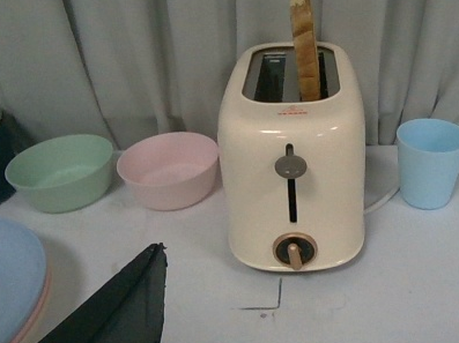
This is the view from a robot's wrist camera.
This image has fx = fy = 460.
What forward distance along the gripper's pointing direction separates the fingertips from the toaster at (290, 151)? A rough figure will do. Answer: Something like 23 centimetres.
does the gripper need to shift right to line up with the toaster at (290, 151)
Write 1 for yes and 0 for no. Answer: 0
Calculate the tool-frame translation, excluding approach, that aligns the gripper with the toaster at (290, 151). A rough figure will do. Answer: It's 1 centimetre to the left and 12 centimetres down in the gripper's frame.
